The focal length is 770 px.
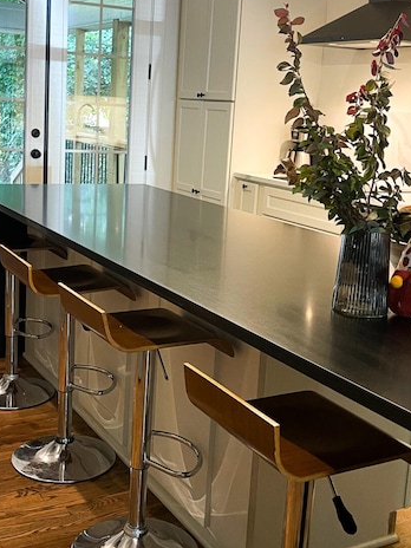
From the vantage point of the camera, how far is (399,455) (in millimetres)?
1538

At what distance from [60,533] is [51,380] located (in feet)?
4.14

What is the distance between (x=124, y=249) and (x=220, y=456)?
67cm

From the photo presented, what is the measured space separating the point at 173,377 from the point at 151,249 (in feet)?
1.50

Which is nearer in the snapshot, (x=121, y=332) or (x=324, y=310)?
(x=324, y=310)

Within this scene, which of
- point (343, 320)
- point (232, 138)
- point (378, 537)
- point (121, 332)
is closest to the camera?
point (343, 320)

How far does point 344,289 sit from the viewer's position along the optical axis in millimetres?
1662

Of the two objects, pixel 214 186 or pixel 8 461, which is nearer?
pixel 8 461

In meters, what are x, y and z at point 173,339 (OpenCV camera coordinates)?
(-0.09, 0.18, 2.11)

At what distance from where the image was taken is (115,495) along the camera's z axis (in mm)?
2657

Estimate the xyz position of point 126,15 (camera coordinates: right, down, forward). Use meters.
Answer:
(-0.56, -1.84, 5.37)

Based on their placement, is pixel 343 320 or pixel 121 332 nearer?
pixel 343 320

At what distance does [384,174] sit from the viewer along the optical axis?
1.54 metres

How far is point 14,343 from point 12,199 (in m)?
0.63

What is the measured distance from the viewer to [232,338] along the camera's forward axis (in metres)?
2.15

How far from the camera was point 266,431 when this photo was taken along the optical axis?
141 centimetres

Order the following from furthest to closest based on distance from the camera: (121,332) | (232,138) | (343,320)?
(232,138) > (121,332) > (343,320)

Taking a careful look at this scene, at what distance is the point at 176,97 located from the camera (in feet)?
18.6

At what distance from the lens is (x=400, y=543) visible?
2463 mm

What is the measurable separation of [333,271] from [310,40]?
283 centimetres

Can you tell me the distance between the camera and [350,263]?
1.63 metres

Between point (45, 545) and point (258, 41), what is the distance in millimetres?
3686

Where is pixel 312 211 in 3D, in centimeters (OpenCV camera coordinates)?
(62, -36, 447)
